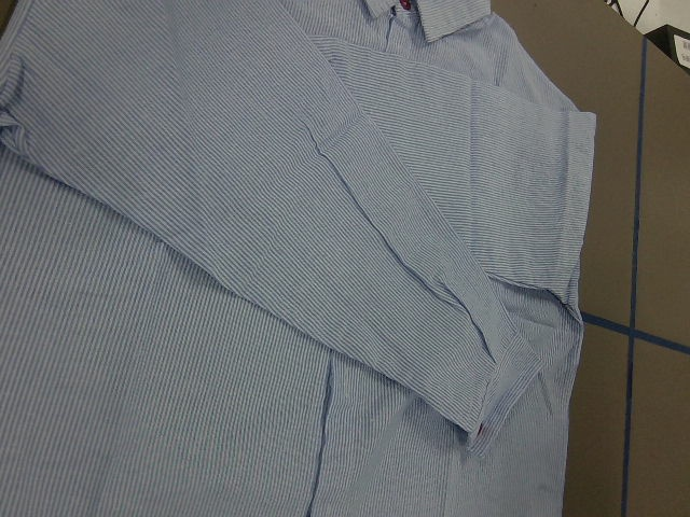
### farther from camera: the spot at (260, 229) than the spot at (637, 339)?
[a] No [b] Yes
[a] No

### I want to know how far the spot at (223, 141) is from the camera.
[a] 58.5 centimetres [b] 102.8 centimetres [c] 33.3 centimetres [d] 18.9 centimetres
[c] 33.3 centimetres

### From this vantage point, how far off is the spot at (519, 127)?
[a] 50.5 centimetres [b] 101.1 centimetres [c] 12.6 centimetres [d] 25.3 centimetres
[a] 50.5 centimetres

### Quick one: depth of the spot at (3, 438)?
[a] 25.9 centimetres [b] 86.9 centimetres [c] 58.0 centimetres [d] 38.7 centimetres
[a] 25.9 centimetres

### Is the spot at (294, 130) more than 60 centimetres from where the picture was taken?
[a] Yes [b] No
[b] No

### Checking: how far is the spot at (633, 279) from my camera right now?
[a] 59.8 centimetres [b] 109.7 centimetres
[a] 59.8 centimetres

### Could you work out the distance between the spot at (260, 229) and the spot at (633, 279)?
[a] 22.3 centimetres [b] 47.9 centimetres [c] 102.9 centimetres
[b] 47.9 centimetres

